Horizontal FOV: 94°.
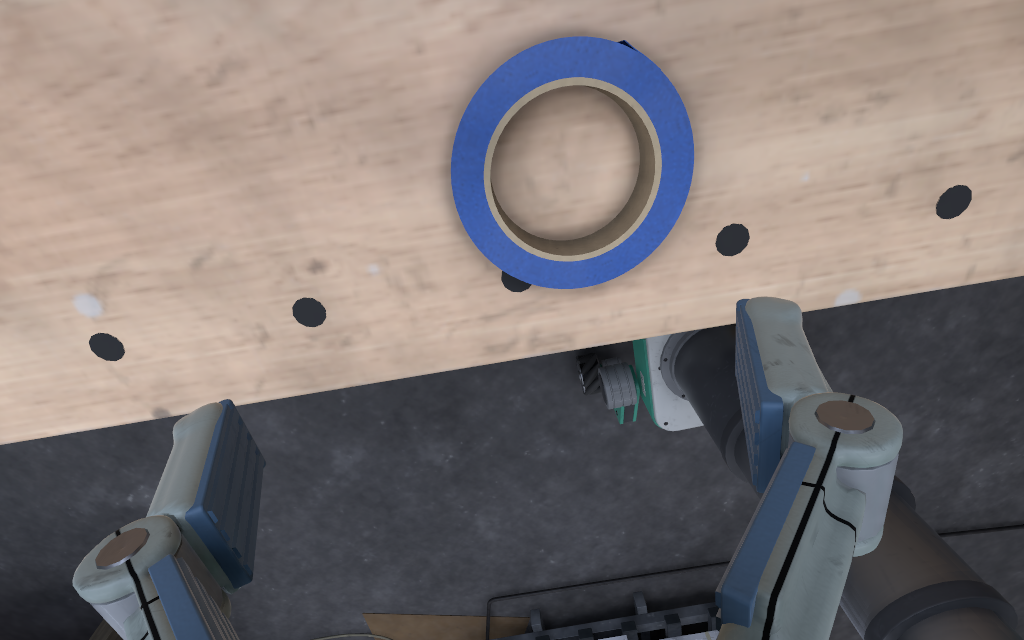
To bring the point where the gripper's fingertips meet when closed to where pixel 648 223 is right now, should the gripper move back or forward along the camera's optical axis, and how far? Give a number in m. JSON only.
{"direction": "forward", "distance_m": 0.108}

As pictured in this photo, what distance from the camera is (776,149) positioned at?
0.245m

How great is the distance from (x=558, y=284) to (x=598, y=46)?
0.349 feet

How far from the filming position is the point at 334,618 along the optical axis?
1.790 meters

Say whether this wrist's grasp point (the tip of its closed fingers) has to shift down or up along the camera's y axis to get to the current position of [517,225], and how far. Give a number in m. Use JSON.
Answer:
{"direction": "up", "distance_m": 0.067}

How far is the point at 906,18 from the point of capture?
0.221m

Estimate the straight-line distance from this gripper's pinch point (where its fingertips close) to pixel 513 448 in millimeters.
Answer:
1388

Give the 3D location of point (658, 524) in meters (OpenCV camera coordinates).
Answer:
(0.499, 0.697, 1.642)

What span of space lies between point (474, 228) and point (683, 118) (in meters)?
0.106

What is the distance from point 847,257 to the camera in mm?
274

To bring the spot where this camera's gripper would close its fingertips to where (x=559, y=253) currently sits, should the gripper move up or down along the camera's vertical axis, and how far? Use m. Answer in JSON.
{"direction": "up", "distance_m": 0.050}

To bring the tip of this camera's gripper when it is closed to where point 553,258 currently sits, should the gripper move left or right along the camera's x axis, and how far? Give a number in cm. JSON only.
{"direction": "right", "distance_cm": 2.7}

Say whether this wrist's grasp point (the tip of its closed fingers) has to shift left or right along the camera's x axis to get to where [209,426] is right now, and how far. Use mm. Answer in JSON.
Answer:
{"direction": "left", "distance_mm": 64}

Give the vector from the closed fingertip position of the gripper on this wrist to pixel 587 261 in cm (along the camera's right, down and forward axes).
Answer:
(4.4, -4.6, 11.5)

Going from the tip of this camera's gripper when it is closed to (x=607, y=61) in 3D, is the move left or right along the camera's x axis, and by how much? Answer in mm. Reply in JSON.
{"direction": "right", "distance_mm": 46}

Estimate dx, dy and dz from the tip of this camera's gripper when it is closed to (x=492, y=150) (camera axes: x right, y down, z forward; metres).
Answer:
(-0.002, -0.093, 0.090)

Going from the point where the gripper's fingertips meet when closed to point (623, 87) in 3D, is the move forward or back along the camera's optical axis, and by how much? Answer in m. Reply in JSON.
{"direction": "forward", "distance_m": 0.080}

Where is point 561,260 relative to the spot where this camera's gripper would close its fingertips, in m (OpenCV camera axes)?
(0.031, -0.047, 0.114)

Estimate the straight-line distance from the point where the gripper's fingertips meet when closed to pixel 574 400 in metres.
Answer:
1.299

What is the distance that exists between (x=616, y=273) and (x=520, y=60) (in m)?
0.107
